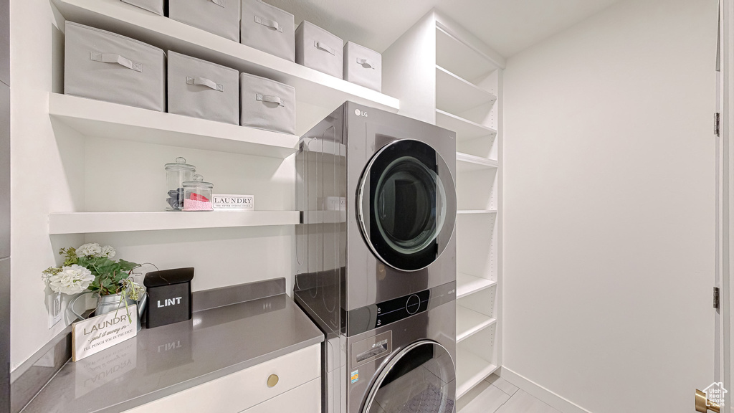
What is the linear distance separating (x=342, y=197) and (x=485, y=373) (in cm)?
195

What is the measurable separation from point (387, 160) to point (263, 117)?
0.64 m

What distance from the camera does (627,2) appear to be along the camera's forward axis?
59.3 inches

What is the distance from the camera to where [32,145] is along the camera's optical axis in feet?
2.53

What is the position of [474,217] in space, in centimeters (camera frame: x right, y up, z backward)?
(96, -10, -222)

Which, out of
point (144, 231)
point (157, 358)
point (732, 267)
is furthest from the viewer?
point (144, 231)

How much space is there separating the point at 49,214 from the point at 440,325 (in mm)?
1610

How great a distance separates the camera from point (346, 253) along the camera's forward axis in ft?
3.16

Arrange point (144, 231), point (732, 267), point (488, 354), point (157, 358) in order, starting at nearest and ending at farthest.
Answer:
point (732, 267) < point (157, 358) < point (144, 231) < point (488, 354)

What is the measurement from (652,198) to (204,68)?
2.42 m

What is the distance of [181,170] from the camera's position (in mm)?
1244

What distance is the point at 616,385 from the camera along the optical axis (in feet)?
5.08

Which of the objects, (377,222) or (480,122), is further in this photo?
(480,122)

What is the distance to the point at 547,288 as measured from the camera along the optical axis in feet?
6.07

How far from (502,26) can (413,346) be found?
6.89 ft

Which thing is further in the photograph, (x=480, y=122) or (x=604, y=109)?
(x=480, y=122)

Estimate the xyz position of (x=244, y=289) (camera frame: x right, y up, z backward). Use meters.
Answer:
(-0.70, -0.48, -1.44)

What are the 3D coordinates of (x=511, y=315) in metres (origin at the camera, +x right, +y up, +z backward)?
(1.19, -0.90, -2.06)

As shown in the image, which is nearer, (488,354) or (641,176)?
(641,176)

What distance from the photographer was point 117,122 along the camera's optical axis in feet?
2.97

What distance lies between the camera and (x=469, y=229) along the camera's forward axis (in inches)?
89.5

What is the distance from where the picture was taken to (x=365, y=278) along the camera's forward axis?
1.01 metres

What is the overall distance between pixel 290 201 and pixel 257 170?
0.27 meters
